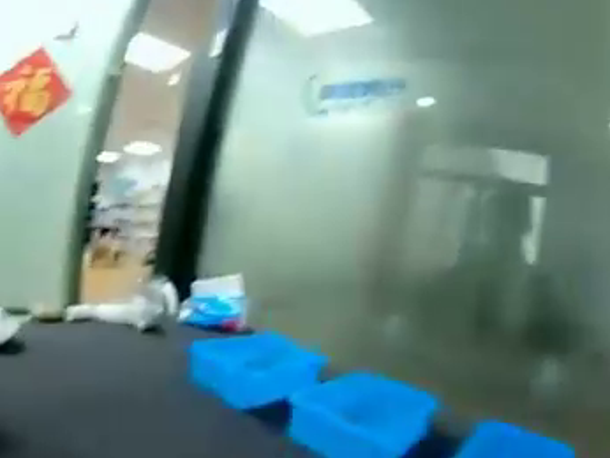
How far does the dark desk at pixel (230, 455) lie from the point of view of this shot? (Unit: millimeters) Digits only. 297
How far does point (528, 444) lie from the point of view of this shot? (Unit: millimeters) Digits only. 312
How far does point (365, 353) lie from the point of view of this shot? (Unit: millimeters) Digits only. 622
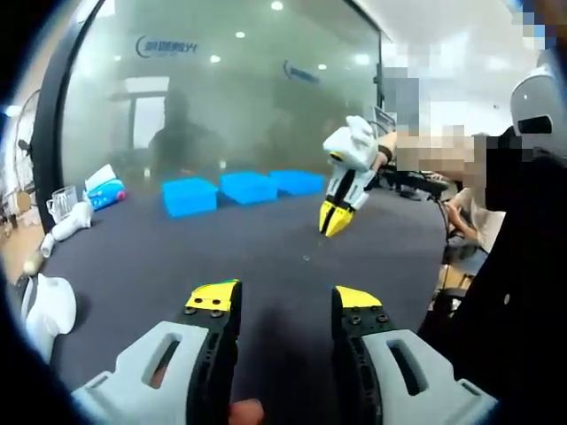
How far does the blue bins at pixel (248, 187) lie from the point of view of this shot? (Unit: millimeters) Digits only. 445
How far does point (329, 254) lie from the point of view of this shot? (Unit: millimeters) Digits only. 268
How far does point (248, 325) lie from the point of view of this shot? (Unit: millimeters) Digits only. 142
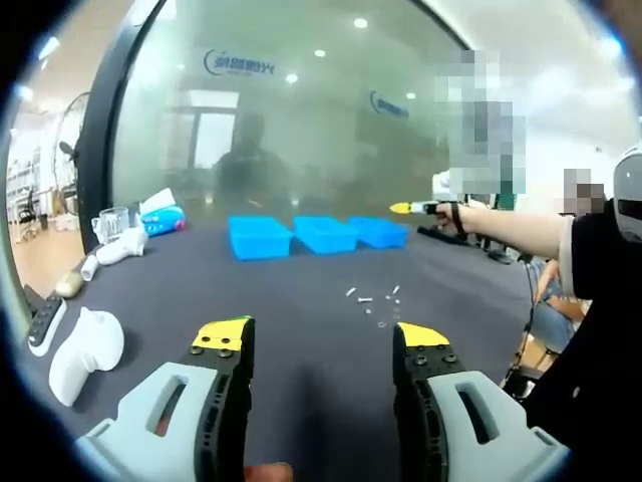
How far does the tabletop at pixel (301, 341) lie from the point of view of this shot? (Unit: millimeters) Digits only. 214
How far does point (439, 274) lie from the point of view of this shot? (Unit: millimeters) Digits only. 432
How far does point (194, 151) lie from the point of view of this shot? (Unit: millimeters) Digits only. 508
